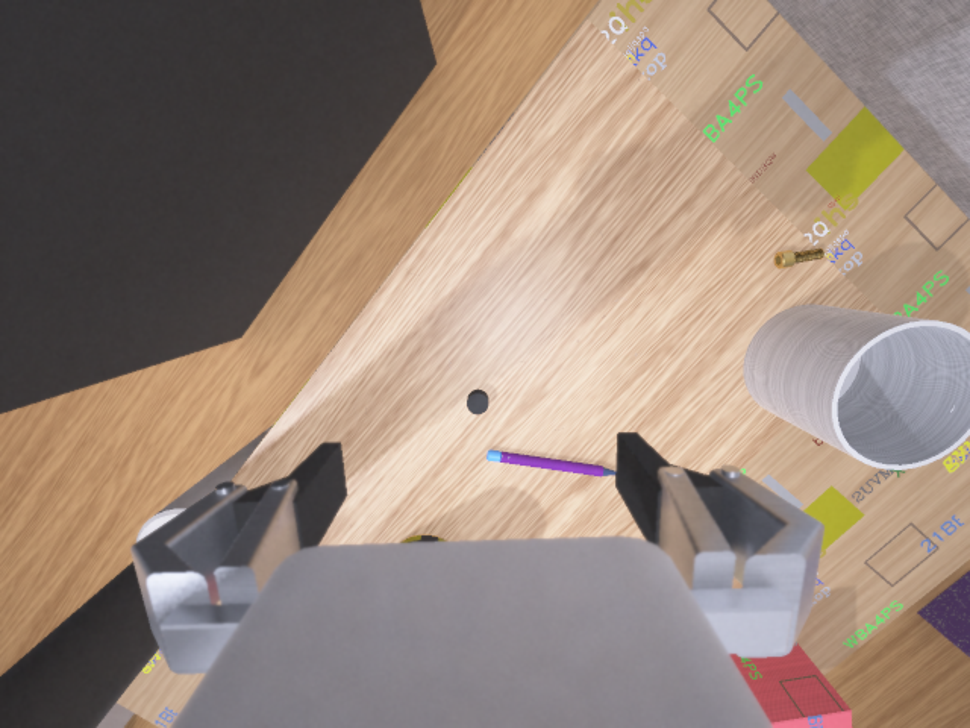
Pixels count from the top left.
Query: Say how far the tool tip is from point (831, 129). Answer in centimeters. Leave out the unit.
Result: 34.8
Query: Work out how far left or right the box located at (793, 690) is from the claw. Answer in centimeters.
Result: 23.1 right
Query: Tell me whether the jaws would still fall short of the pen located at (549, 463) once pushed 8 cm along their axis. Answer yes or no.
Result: Yes
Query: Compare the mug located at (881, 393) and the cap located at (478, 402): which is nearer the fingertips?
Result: cap
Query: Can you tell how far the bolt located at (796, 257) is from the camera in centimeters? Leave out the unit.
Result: 31.9
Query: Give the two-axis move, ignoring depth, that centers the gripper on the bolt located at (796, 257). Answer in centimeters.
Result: 22.5 right; 6.9 up
